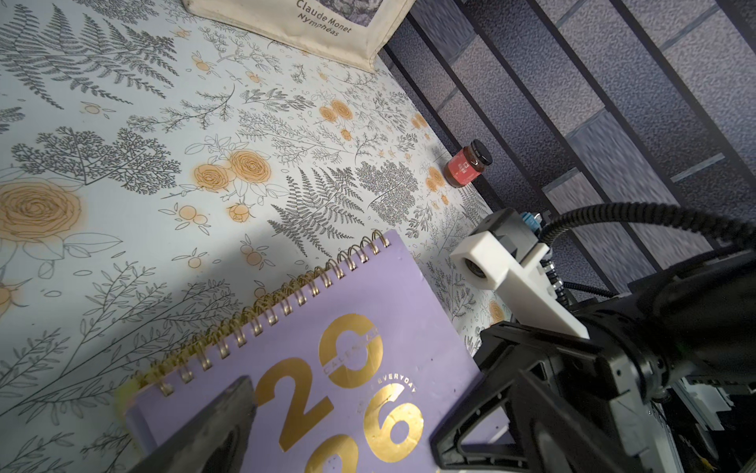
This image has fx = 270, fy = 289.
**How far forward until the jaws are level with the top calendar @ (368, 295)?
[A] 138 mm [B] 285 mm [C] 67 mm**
C

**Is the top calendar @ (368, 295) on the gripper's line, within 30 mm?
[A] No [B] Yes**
B

